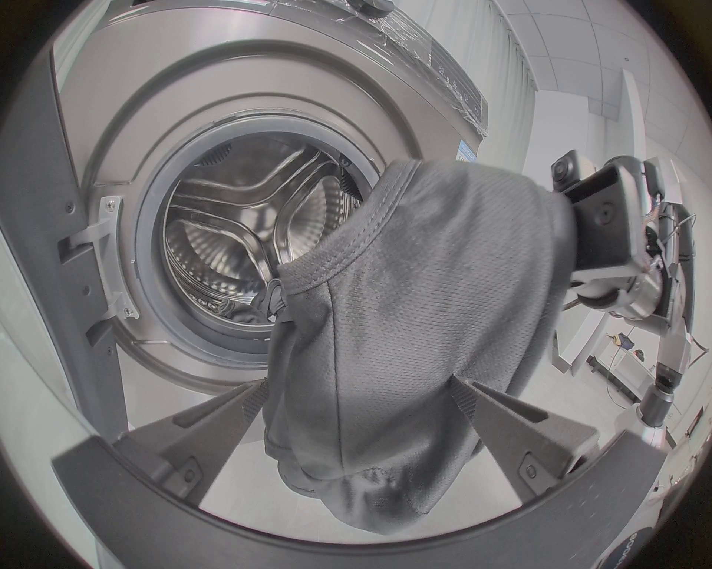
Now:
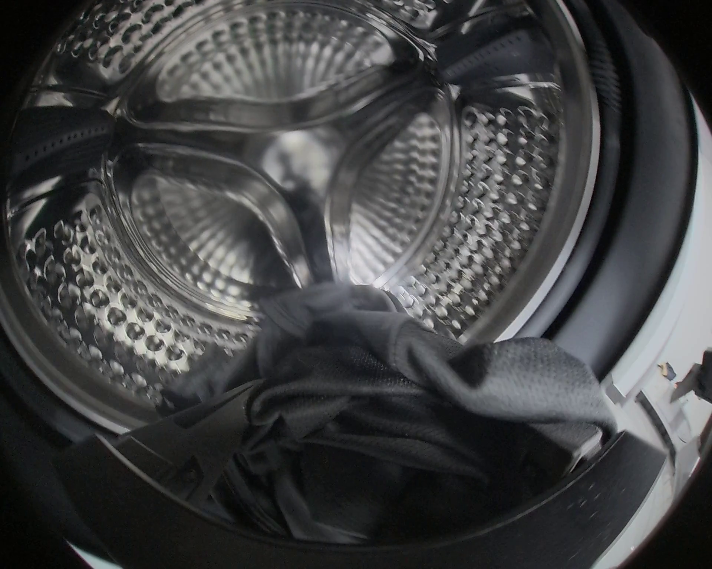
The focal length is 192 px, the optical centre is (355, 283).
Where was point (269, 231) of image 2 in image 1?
[245, 248]
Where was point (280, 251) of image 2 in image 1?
[252, 258]
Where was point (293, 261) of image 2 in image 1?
[259, 263]
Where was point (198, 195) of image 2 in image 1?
[210, 232]
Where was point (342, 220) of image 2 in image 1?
[283, 240]
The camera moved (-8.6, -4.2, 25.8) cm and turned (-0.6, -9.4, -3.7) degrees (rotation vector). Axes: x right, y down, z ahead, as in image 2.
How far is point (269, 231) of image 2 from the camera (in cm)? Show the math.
In image 1: (245, 248)
Lens distortion: too large to triangulate
Estimated depth: about 21.6 cm
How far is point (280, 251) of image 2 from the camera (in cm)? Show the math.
In image 1: (252, 258)
Lens distortion: too large to triangulate
Estimated depth: about 23.3 cm
